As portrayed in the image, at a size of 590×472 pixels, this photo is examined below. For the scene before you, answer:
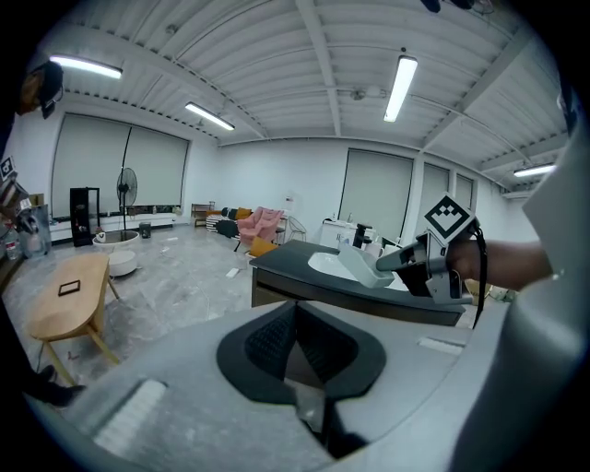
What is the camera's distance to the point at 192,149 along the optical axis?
3213mm

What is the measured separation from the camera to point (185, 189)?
11.259 feet

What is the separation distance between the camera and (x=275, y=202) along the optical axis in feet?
11.82

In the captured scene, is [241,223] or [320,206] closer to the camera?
[241,223]

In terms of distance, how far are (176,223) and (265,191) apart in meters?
2.82

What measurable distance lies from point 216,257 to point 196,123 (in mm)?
3746

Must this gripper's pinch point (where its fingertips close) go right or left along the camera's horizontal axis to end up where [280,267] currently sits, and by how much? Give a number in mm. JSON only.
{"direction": "left", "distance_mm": 58}

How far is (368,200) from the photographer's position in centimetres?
298.5

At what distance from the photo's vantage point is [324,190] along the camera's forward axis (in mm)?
3198

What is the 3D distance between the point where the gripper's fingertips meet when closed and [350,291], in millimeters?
349

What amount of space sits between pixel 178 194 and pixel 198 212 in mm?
827

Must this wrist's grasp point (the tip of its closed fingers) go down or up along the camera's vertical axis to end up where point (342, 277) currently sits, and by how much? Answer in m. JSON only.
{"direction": "down", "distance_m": 0.103}

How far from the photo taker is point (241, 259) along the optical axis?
87.40 inches

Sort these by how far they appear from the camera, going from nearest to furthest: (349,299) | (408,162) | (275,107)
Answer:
(349,299) → (275,107) → (408,162)

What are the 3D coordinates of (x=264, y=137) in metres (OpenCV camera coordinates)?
(-0.828, -2.635, 3.279)

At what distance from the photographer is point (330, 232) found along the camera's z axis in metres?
2.75

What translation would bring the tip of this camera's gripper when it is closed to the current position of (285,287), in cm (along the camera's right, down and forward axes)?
(-4.0, 12.7, 34.9)

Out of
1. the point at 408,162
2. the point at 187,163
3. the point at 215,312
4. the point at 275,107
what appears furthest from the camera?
the point at 187,163

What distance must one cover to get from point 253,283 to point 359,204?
3.20m

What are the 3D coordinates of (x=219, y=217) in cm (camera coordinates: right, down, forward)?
(-221.5, -52.6, 381.3)

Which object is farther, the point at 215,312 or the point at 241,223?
the point at 241,223

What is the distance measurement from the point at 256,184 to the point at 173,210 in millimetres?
2617

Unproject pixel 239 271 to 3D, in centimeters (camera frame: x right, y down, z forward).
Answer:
(-77.3, 51.2, 182.8)

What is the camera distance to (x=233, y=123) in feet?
9.56

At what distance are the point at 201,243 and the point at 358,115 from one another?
400.3 centimetres

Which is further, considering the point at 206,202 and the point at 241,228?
the point at 206,202

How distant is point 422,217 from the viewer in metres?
2.54
